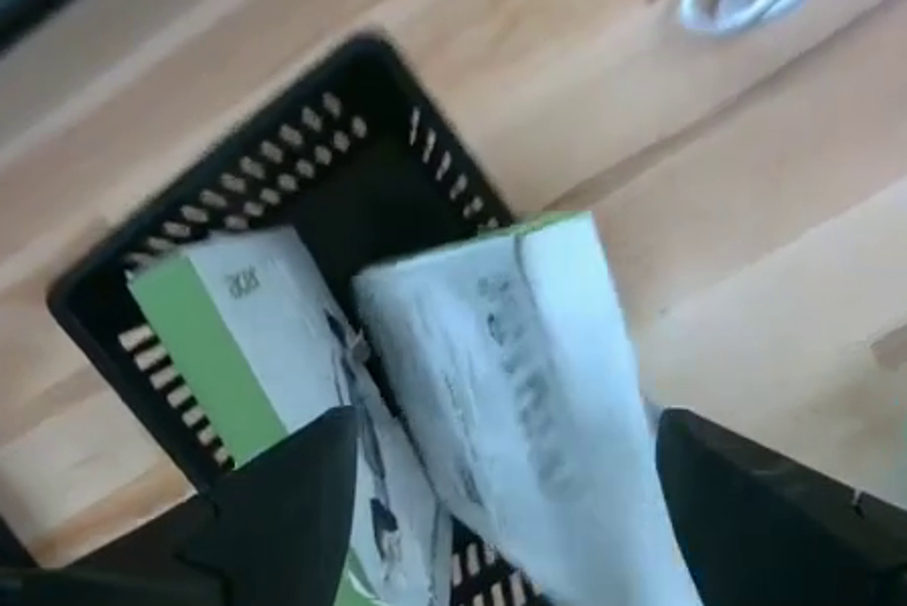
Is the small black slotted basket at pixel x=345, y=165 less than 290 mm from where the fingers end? yep
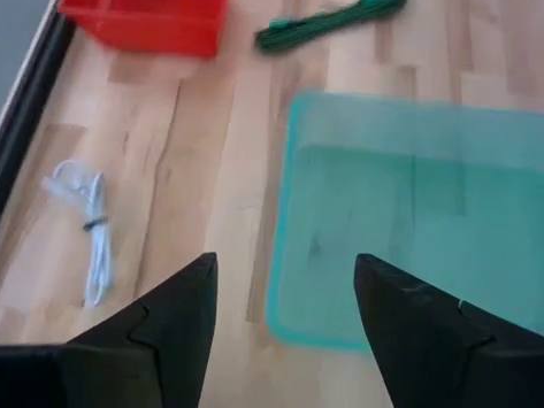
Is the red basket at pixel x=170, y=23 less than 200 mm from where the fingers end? nope
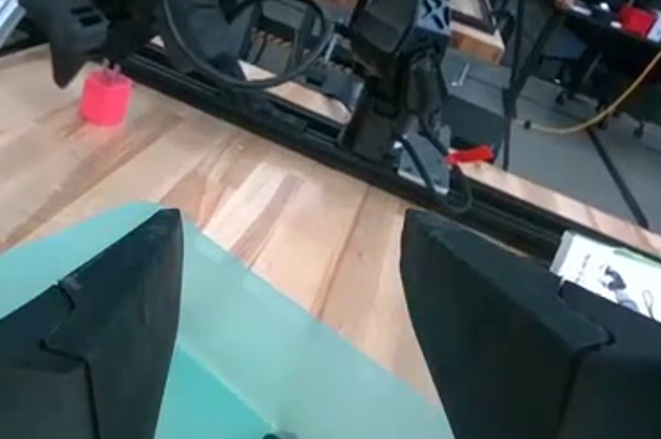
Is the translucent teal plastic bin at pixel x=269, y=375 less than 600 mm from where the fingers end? yep
